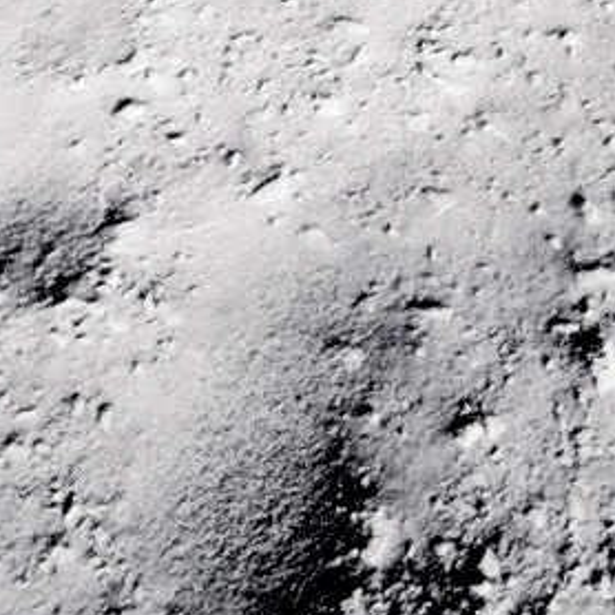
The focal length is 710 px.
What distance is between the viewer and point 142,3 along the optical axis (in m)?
2.37

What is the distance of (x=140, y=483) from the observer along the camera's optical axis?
1.77 metres

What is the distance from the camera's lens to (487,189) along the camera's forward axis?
2243mm

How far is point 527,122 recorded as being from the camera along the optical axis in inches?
93.7

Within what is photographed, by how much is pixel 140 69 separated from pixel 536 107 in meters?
1.30

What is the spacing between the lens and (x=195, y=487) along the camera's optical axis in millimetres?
1775

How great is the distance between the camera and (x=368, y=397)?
1914 mm

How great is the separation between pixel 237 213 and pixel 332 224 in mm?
282

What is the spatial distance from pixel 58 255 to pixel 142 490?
694mm

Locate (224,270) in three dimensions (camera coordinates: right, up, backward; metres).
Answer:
(-0.25, 0.11, -2.05)

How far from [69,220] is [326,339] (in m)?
0.82

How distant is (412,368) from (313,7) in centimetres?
134

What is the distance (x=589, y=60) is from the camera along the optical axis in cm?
253

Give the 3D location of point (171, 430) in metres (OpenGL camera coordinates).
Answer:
(-0.35, -0.30, -1.83)

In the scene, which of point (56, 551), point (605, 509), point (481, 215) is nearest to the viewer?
point (56, 551)

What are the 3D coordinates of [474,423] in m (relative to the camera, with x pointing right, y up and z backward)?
(0.37, -0.25, -1.91)

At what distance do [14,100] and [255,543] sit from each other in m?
1.51

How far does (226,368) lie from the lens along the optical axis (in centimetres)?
192

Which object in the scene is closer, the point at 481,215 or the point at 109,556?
the point at 109,556

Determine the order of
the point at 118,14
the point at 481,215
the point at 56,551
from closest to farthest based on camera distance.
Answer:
the point at 56,551 → the point at 481,215 → the point at 118,14

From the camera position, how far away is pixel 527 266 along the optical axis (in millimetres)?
2124

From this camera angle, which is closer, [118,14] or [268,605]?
[268,605]
